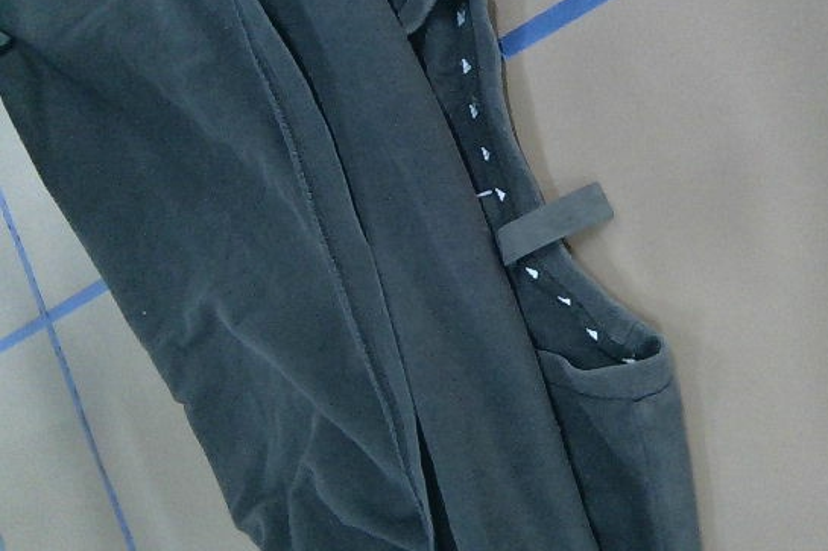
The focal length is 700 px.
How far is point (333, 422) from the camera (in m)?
0.38
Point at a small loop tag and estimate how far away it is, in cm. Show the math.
Position in the image: (552, 220)
Edges: (500, 248), (606, 198)
Size in the image = sqrt((606 - 500)^2 + (248 - 198)^2) = 117 px
Real size: about 5.2 cm
Depth = focal length * real size / size in the image = 700 * 5.2 / 117 = 31.1 cm
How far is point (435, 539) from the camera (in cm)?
32.8
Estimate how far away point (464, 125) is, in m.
0.32
